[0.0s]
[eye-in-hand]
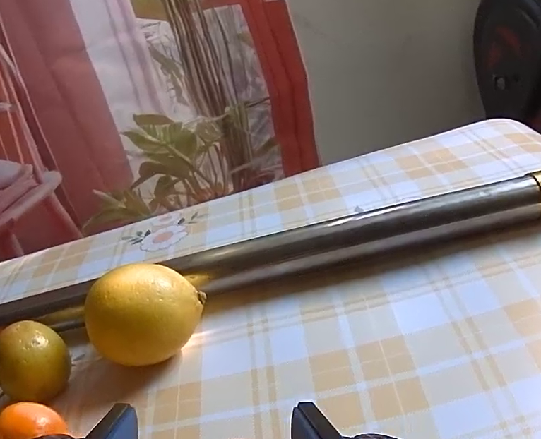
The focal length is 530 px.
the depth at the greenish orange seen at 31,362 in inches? 10.0
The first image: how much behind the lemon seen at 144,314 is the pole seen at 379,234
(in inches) 1.9
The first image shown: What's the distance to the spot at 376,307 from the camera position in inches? 11.0
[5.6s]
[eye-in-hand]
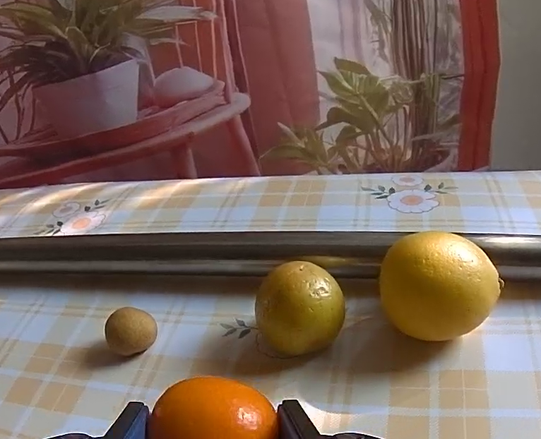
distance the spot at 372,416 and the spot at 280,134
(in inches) 24.5
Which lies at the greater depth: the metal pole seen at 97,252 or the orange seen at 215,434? metal pole
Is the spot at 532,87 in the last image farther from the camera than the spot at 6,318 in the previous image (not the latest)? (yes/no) yes
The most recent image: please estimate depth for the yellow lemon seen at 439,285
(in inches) 9.4
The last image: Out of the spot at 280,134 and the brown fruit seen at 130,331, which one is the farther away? spot at 280,134
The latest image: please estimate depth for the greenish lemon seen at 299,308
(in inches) 9.9
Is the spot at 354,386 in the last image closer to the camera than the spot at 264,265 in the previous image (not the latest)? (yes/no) yes
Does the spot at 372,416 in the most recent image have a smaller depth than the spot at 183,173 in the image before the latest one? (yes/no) yes
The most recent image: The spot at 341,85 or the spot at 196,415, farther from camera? spot at 341,85
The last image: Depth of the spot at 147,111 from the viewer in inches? 27.3
